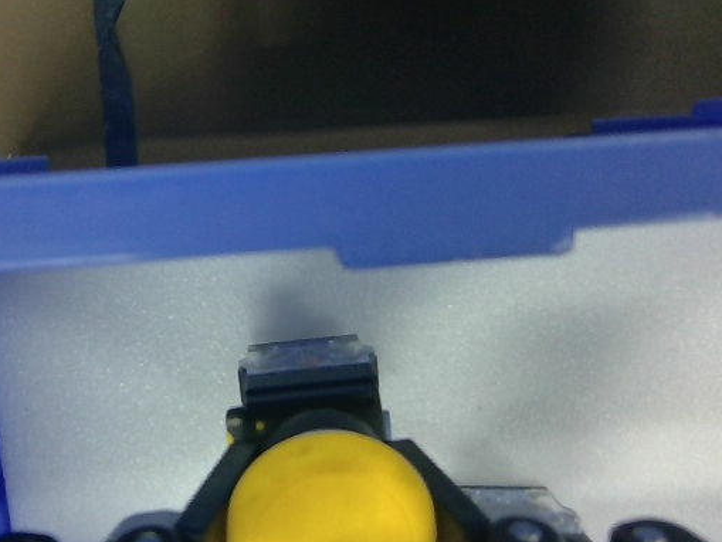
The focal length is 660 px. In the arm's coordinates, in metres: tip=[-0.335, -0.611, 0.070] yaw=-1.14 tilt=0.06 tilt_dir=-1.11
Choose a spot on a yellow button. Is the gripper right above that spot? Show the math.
Yellow button: at (329, 505)
Spot straight below the gripper: (319, 474)
Error right in the picture ≈ -0.002 m
Error up in the picture ≈ 0.011 m (as if seen from straight overhead; perspective puts the point's pixel below the landing spot)
Picture right, in the arm's axes = (cos(yaw), sin(yaw)) = (cos(-1.14), sin(-1.14)) = (0.418, -0.909)
Picture up, in the arm's axes = (-sin(yaw), cos(yaw)) = (0.909, 0.418)
Move = error right * picture right + error up * picture up = -0.002 * (0.418, -0.909) + 0.011 * (0.909, 0.418) = (0.009, 0.006) m
Target = tip + move = (-0.335, -0.611) + (0.009, 0.006) = (-0.326, -0.605) m
Length of the move = sqrt(0.009^2 + 0.006^2) = 0.011 m
Lined up (within 0.02 m)? 0.011 < 0.02, so yes
